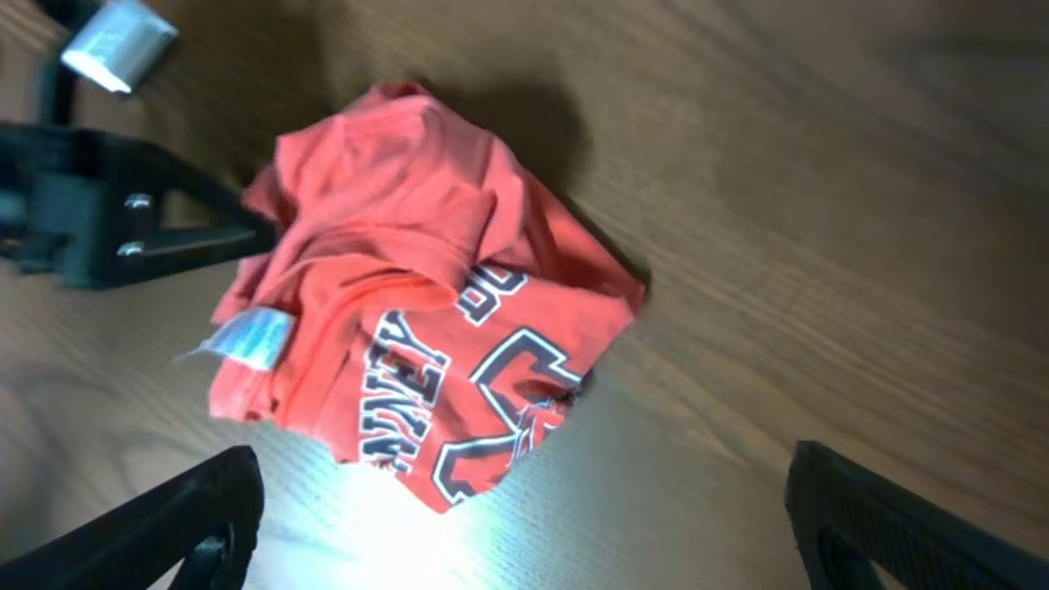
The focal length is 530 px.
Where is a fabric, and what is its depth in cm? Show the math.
Location: (456, 295)
Opposite edges: (320, 437), (508, 149)
Apparent span = sqrt((508 - 320)^2 + (437 - 149)^2) = 344 px
Real span ≈ 18.9 cm
Depth = focal length * real span / apparent span = 530 * 18.9 / 344 = 29.1 cm
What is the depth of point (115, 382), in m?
0.378
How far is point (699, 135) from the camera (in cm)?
31.0
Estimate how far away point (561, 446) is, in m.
0.327
